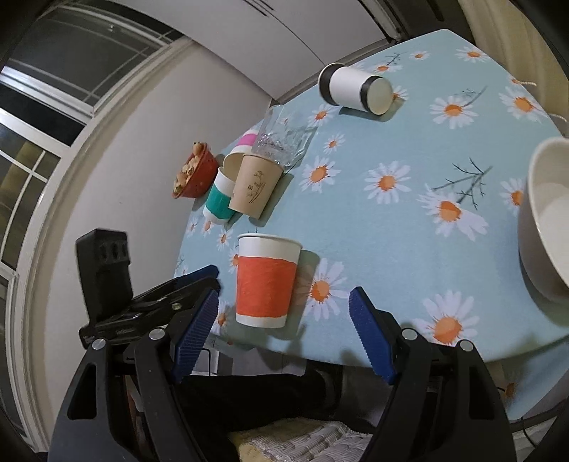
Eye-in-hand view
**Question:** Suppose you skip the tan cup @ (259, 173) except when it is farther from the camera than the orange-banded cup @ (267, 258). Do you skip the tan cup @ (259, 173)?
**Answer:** no

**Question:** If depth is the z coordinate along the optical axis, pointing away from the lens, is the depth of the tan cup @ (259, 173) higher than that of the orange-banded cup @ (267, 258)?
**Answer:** yes

